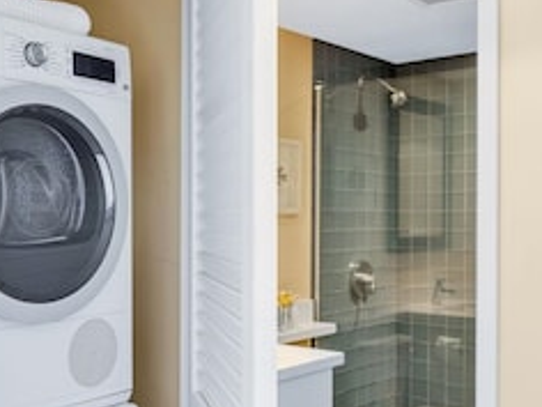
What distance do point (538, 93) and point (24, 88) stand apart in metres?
1.06

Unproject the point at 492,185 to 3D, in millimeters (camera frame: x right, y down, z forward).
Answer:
(450, -36, 1573)

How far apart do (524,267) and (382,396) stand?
8.70 feet

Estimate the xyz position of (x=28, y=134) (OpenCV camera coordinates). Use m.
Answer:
(-0.54, -0.15, 1.65)

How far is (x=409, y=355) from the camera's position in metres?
4.17

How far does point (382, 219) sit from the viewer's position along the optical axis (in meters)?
4.10

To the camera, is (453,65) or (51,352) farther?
(453,65)

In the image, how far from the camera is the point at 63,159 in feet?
5.67

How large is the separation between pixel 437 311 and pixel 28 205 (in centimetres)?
295

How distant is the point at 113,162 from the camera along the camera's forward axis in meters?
1.80

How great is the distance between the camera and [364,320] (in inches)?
153

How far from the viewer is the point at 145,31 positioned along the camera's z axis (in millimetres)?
2165

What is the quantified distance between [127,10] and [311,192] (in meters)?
1.51

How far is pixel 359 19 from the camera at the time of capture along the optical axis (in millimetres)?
3306

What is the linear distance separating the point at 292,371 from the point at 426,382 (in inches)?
64.1

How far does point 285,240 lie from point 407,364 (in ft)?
4.15

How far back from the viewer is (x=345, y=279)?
3.74 metres

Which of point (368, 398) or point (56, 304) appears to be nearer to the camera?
point (56, 304)

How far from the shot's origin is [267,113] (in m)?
1.16

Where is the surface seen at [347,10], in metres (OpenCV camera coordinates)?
(0.31, -0.80, 3.16)

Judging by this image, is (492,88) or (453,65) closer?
(492,88)
